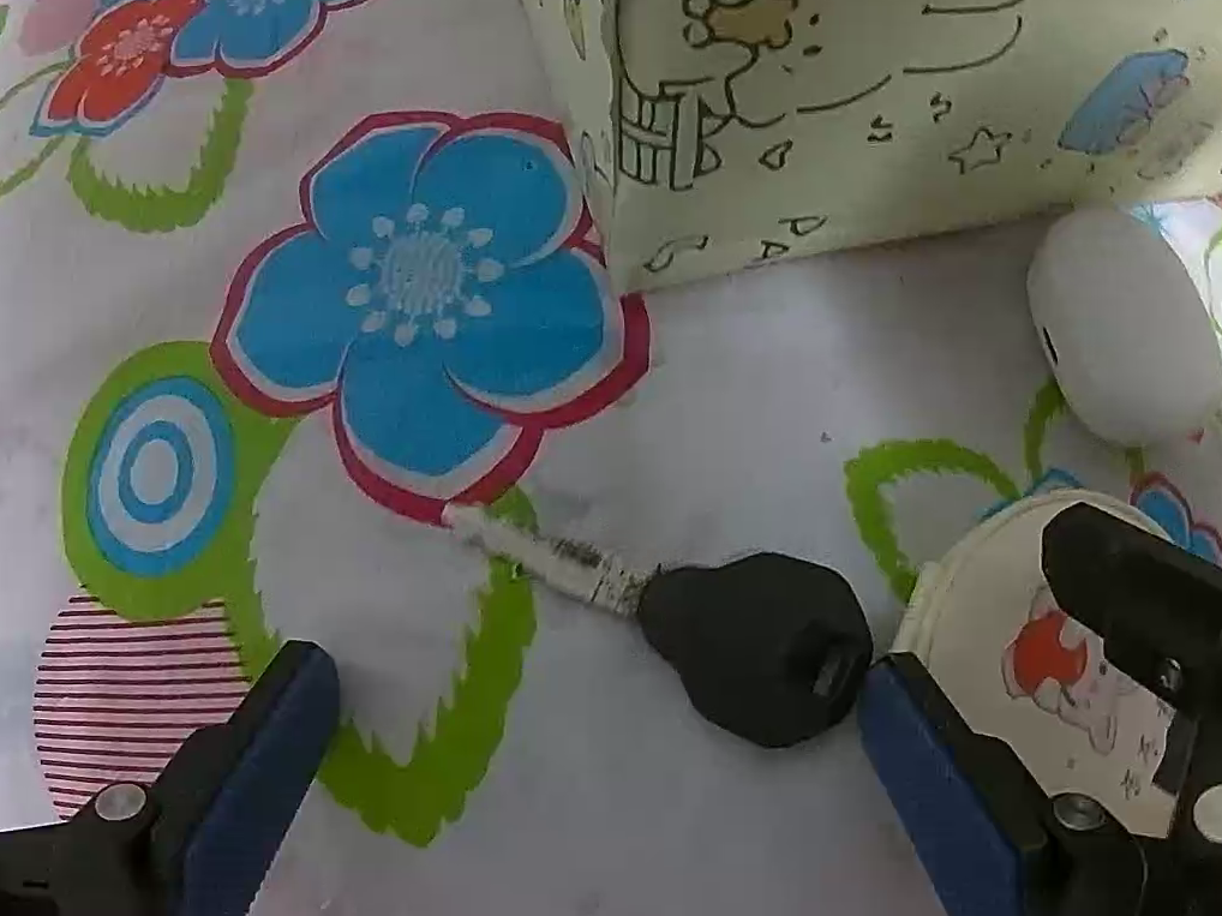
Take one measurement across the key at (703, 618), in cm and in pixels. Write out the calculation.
True size ≈ 7.5 cm
Endpoints: (449, 508), (860, 686)
Apparent size = sqrt((860 - 449)^2 + (686 - 508)^2) = 448 px
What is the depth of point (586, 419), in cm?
13.1
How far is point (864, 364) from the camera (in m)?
0.14
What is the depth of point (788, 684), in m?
0.11
